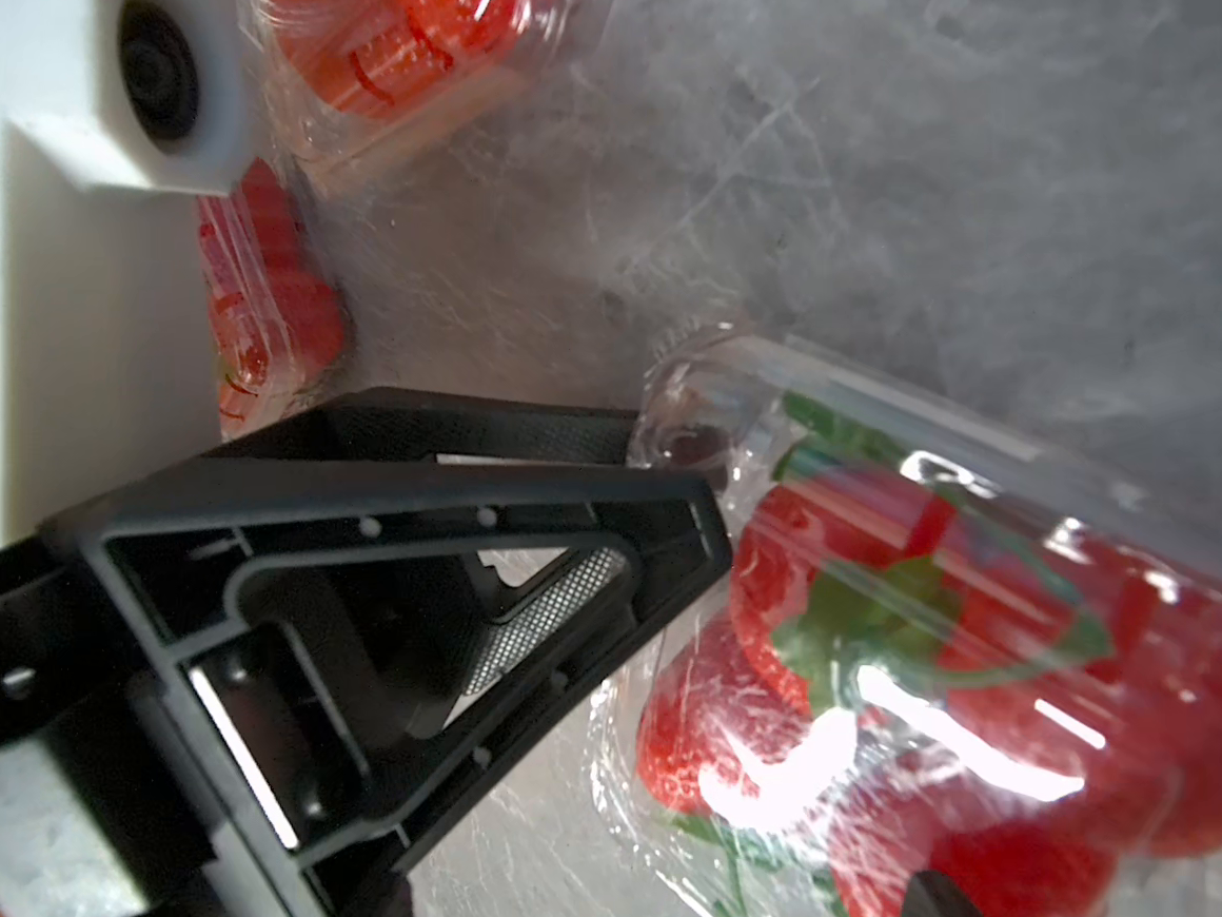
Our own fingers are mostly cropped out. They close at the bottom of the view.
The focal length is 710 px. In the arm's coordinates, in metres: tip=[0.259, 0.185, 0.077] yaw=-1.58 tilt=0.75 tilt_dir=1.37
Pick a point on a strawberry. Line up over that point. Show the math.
Strawberry: at (915, 818)
Spot straight below the gripper: (792, 788)
Gap right in the image ≈ 0.020 m
Gap up in the image ≈ 0.004 m
Image right, in the arm's axes = (cos(yaw), sin(yaw)) = (cos(-1.58), sin(-1.58)) = (-0.009, -1.000)
Image up, in the arm's axes = (-sin(yaw), cos(yaw)) = (1.000, -0.009)
Move = gap right · image right + gap up · image up = 0.020 · (-0.009, -1.000) + 0.004 · (1.000, -0.009) = (0.004, -0.020) m
Goal = tip + move = (0.259, 0.185) + (0.004, -0.020) = (0.263, 0.165) m
Distance to move = √(0.004² + (-0.020)²) = 0.02040 m
Lined up before moving (within 0.02 m)? 0.02040 ≥ 0.02, so no
